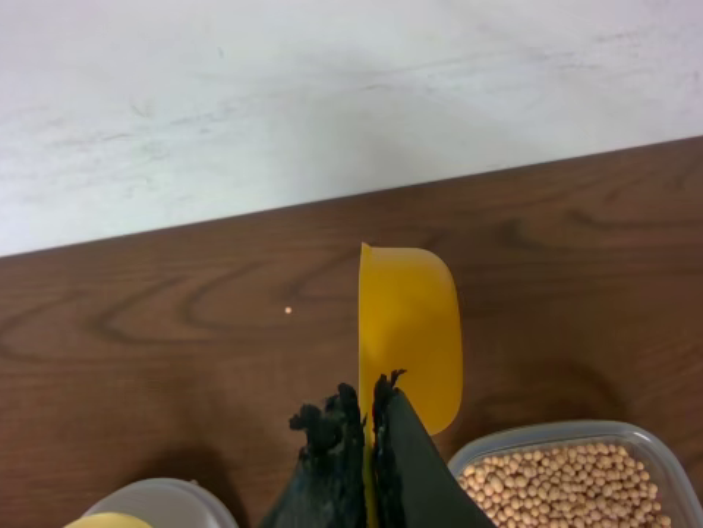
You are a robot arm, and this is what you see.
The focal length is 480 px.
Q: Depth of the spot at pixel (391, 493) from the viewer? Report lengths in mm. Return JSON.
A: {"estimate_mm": 62}
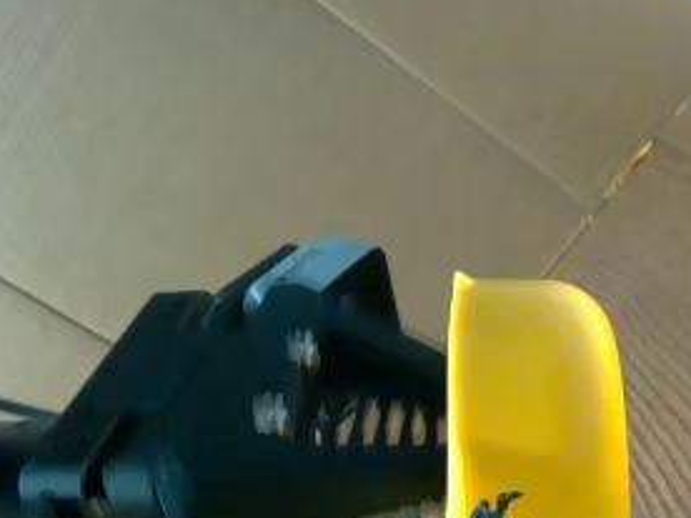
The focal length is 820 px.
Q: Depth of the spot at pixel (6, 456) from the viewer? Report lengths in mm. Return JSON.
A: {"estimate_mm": 185}
